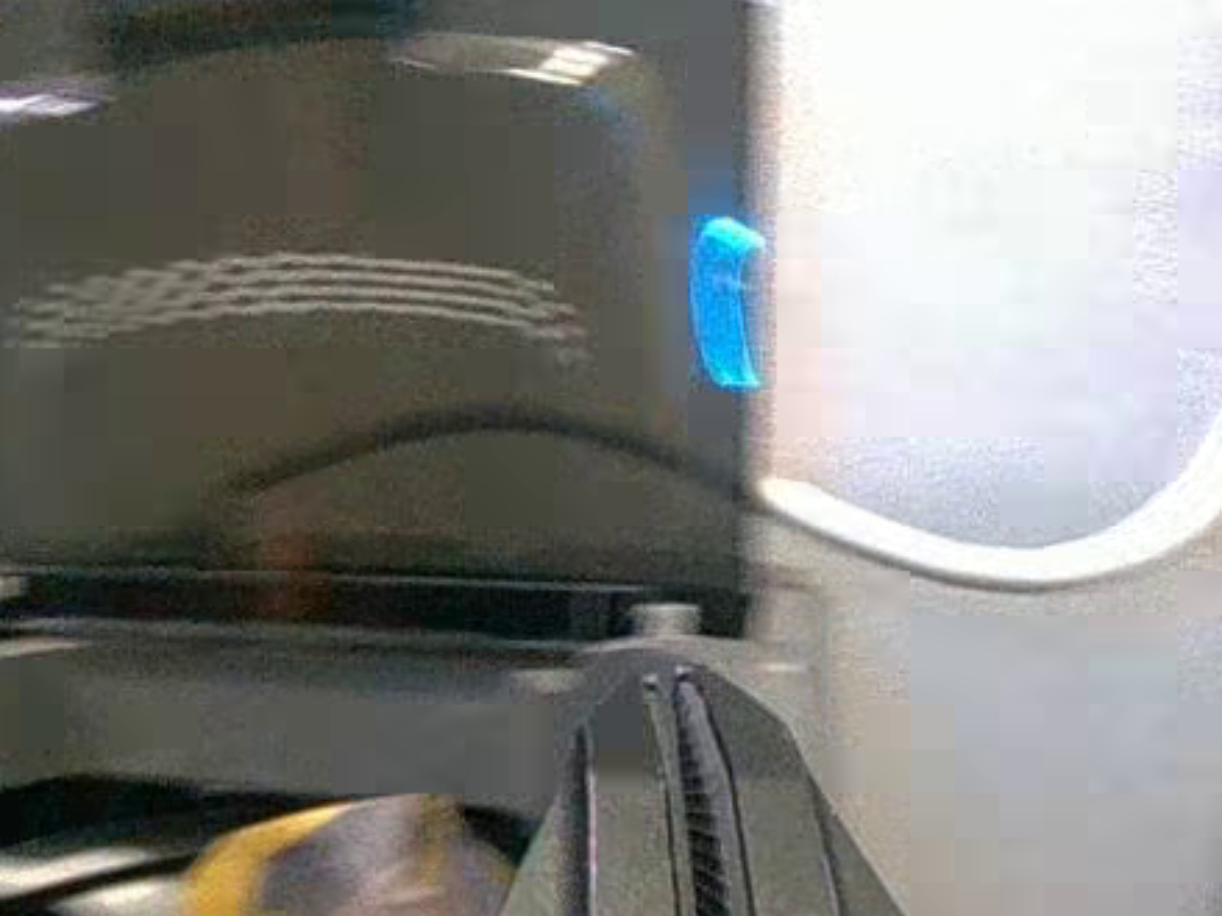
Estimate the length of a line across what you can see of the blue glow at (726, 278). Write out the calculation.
True size: about 7.0 cm
Endpoints: (725, 388), (728, 218)
Size in the image = sqrt((728 - 725)^2 + (388 - 218)^2) = 170 px
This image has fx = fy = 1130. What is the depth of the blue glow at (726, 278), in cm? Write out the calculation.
Depth = focal length * true size / size in the image = 1130 * 7.0 / 170 = 46.5 cm
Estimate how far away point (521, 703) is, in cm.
46.5
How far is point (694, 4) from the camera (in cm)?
44.8
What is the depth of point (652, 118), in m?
0.452
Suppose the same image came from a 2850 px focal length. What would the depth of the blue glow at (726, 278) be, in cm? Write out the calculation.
Depth = focal length * true size / size in the image = 2850 * 7.0 / 170 = 117.4 cm
